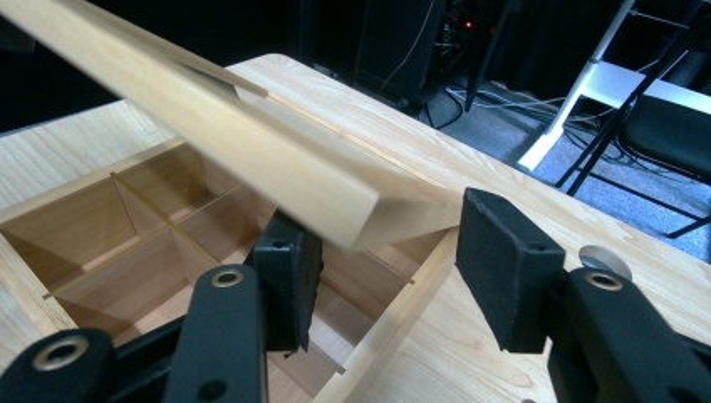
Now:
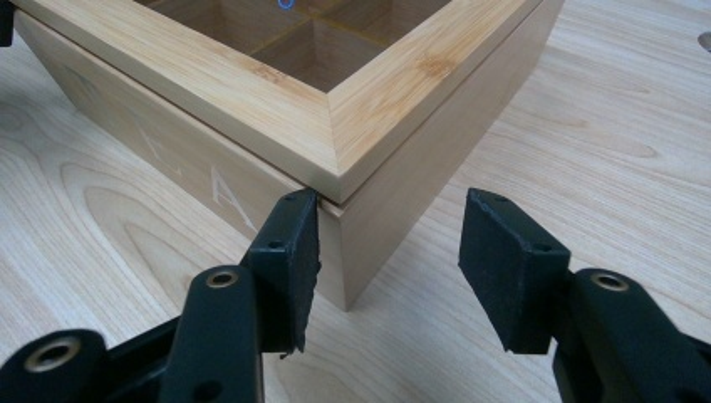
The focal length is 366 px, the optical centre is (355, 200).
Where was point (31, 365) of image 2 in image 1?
on the gripper
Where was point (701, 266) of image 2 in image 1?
out of view
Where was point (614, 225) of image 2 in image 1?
out of view
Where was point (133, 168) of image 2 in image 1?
hidden
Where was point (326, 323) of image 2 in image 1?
out of view
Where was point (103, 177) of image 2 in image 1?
hidden
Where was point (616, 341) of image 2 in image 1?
on the gripper
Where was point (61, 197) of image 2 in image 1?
out of view
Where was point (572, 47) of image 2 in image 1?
hidden
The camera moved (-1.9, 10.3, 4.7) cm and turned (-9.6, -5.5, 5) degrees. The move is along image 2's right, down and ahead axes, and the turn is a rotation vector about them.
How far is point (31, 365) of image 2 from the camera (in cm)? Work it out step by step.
Same point in image 1: it moves with the camera, so can't triangulate
Depth ≈ 5.0 cm
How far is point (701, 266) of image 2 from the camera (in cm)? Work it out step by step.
Same point in image 1: out of view, so can't triangulate
Depth ≈ 17.2 cm
